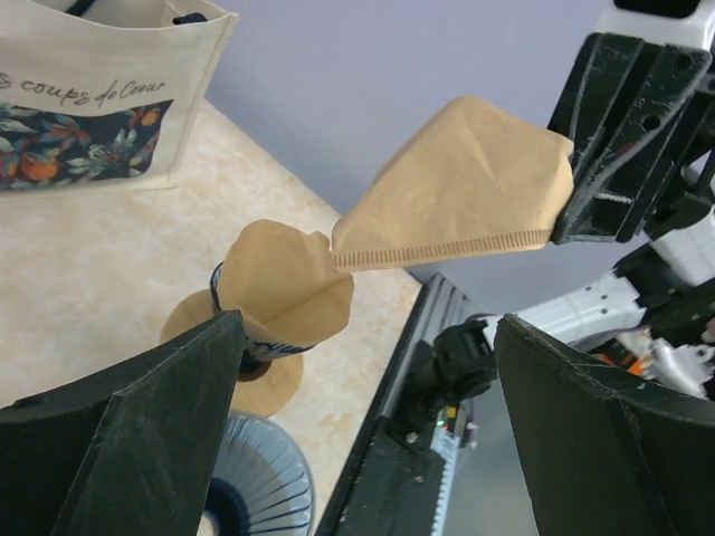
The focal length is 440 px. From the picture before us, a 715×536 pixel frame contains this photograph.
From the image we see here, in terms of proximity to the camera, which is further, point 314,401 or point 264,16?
point 264,16

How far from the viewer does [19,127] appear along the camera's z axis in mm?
391

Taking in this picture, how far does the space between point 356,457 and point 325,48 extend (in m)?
0.659

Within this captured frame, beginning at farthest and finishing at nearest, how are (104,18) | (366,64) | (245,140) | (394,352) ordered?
(245,140)
(366,64)
(394,352)
(104,18)

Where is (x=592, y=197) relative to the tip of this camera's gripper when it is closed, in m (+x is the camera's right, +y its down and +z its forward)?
(0.107, -0.053, 0.054)

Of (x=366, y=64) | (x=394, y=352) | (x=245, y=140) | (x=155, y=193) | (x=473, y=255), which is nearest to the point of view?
(x=473, y=255)

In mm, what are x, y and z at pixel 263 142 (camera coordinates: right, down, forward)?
(-202, -255, 878)

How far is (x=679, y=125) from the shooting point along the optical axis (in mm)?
233

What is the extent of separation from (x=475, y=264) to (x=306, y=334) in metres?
0.638

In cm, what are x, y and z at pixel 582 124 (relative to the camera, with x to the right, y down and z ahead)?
(11.1, -7.3, 21.9)

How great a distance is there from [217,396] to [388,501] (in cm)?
45.9

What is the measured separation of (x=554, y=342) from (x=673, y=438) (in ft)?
0.169

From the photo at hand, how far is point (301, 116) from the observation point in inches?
32.80

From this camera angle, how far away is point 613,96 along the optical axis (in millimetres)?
220

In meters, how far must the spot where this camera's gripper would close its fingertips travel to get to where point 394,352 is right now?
0.556

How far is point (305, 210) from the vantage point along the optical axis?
30.75 inches

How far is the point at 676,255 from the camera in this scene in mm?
456

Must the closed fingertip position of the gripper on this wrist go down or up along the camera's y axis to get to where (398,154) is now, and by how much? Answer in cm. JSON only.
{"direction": "up", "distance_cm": 7.2}

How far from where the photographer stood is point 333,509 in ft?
1.554

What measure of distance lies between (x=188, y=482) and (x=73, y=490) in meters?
0.044

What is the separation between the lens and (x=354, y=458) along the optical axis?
529mm

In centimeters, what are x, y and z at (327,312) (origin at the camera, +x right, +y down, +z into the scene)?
(-2.7, 3.3, 33.2)

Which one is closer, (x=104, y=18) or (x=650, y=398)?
(x=650, y=398)

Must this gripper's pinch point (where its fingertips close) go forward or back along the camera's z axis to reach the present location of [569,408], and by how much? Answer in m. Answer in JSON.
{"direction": "back", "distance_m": 0.057}

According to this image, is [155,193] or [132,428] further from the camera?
[155,193]

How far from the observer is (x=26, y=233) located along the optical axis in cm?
45.8

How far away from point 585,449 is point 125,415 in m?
0.088
